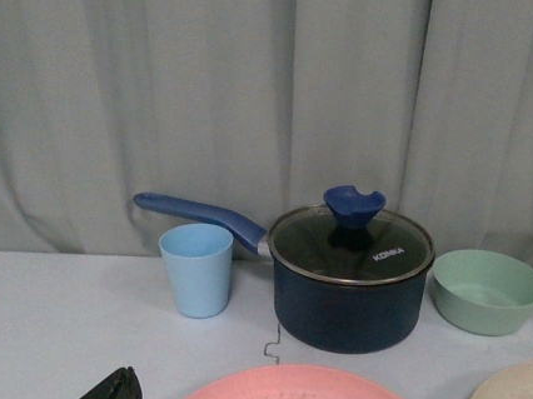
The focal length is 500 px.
Operator: Estimate depth: the blue cup.
A. 13.8 centimetres
B. 35.0 centimetres
C. 21.9 centimetres
D. 55.7 centimetres
Robot: D
Operator: What size is the blue cup along its longest edge?
A. 104.9 centimetres
B. 22.2 centimetres
C. 10.2 centimetres
D. 48.2 centimetres
Robot: C
Operator: Jaw opening for the blue cup?
A. 18.9 centimetres
B. 11.2 centimetres
C. 6.7 centimetres
Robot: C
